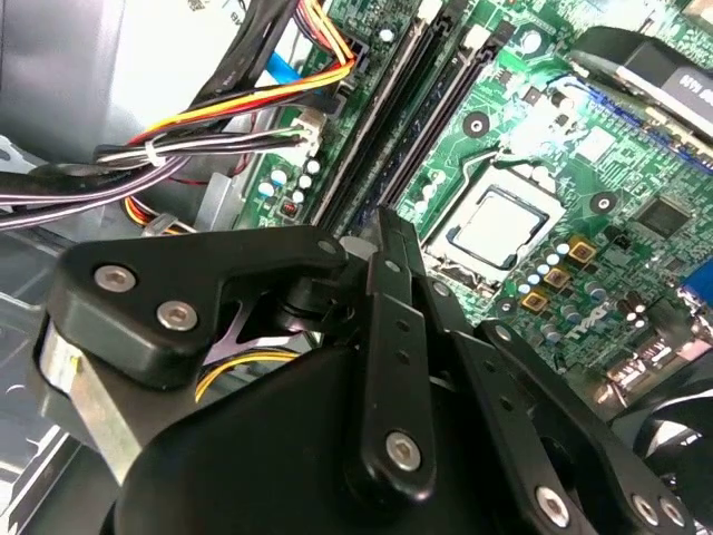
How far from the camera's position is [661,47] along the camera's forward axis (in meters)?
0.120

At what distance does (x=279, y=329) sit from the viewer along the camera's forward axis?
0.370ft

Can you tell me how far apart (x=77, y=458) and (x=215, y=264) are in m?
0.193

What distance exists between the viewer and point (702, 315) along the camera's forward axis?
0.729ft

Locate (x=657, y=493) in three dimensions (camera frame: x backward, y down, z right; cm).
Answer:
(-8.7, 4.6, 6.0)

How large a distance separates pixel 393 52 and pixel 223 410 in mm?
165

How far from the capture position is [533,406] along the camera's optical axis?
0.107 metres

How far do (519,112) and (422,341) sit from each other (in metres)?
0.144

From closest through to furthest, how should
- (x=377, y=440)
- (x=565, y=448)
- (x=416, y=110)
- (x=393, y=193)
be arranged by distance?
(x=377, y=440)
(x=565, y=448)
(x=416, y=110)
(x=393, y=193)

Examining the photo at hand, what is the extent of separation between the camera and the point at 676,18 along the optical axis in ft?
0.559

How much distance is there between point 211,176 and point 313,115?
0.081m

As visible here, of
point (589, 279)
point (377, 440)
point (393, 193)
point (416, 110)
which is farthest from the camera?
point (589, 279)

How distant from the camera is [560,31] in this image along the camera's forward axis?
0.579 ft

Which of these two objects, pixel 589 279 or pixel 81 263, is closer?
pixel 81 263

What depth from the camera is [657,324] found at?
23.5 cm

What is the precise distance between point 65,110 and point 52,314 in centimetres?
21.3

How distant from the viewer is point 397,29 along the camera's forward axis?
0.591 ft

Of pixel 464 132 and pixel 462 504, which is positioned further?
pixel 464 132

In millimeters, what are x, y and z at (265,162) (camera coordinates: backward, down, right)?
(-216, -50, -44)

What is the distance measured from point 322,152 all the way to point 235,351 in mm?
130

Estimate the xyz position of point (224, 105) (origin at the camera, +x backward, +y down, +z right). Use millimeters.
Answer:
(-154, -55, -46)

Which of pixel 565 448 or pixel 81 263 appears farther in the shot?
pixel 565 448

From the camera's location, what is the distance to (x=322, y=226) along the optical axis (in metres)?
0.223
